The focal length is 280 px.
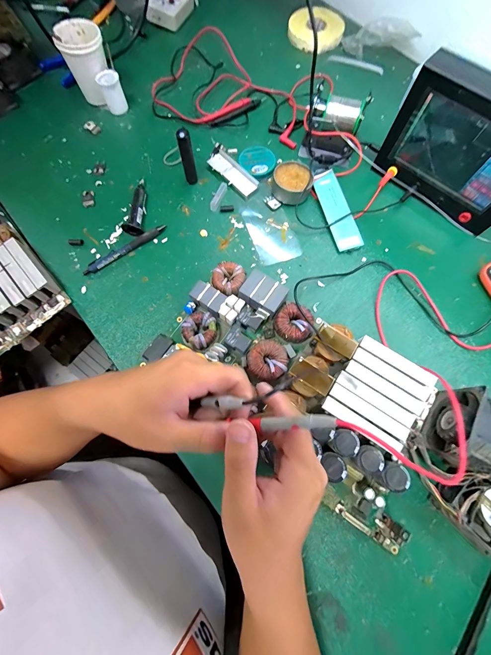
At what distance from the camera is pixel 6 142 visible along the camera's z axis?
1.592ft

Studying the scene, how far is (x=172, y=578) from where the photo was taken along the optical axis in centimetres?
26.6

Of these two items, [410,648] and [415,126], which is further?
[415,126]

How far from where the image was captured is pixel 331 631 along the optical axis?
0.952 ft

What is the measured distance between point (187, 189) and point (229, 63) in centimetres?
31.7

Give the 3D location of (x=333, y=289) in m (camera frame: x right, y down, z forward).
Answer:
(0.130, -0.056, 0.410)

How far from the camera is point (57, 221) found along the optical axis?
1.449 ft

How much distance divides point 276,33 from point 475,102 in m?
0.480

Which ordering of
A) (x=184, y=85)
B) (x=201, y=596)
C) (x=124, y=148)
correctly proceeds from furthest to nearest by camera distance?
(x=184, y=85), (x=124, y=148), (x=201, y=596)

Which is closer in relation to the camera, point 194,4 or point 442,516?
point 442,516

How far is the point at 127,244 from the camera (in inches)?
16.62

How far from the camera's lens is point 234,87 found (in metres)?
0.539

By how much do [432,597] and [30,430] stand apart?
0.452 meters

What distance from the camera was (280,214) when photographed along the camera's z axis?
0.448 metres

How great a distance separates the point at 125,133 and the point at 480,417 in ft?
2.173

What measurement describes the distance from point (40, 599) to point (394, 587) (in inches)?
13.30

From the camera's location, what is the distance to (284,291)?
36.9cm

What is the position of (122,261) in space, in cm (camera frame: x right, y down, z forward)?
(-18.6, -10.1, 42.1)

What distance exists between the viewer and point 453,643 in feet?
0.940

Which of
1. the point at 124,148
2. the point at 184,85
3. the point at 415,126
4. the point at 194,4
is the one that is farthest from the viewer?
the point at 194,4

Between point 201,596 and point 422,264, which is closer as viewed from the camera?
point 201,596

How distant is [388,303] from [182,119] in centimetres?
48.6

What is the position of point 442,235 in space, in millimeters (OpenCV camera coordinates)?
(313, -146, 440)
